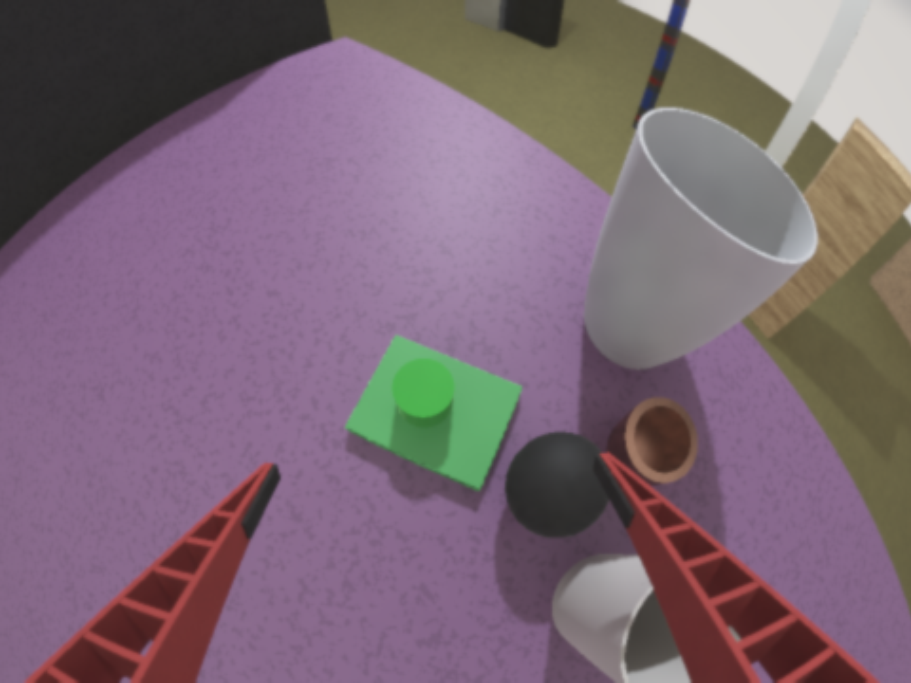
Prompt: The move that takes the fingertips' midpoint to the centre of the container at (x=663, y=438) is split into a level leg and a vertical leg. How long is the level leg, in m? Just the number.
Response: 0.099

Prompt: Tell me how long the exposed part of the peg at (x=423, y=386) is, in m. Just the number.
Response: 0.018

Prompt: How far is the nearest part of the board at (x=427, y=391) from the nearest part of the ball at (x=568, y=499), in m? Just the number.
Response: 0.010

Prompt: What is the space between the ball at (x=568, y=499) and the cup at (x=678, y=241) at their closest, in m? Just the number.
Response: 0.047

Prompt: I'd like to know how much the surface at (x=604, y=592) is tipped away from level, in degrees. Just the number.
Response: 89

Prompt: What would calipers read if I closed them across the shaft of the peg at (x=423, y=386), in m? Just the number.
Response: 0.025

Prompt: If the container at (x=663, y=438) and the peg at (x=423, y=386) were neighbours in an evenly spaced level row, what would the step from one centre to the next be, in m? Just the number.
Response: 0.107

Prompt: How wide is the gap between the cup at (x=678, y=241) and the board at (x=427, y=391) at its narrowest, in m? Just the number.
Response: 0.046

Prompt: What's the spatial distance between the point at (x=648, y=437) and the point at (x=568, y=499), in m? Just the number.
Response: 0.075

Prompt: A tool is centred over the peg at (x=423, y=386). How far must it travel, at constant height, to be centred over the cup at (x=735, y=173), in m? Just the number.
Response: 0.120

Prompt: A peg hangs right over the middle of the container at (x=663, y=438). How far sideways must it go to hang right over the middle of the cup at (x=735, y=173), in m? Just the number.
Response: 0.070

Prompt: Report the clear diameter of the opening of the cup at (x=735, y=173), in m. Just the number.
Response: 0.076

